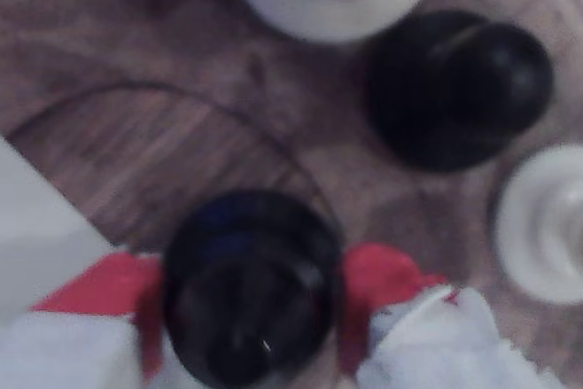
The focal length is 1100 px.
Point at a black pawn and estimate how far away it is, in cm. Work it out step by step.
Pixel: (252, 299)
Edge pixels: (164, 292), (341, 292)
Size in the image = 341 - 164 = 177 px
Real size: about 1.8 cm
Distance = focal length * real size / size in the image = 1100 * 1.8 / 177 = 11.2 cm
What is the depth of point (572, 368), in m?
0.13
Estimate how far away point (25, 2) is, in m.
0.13
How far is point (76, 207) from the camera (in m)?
0.13
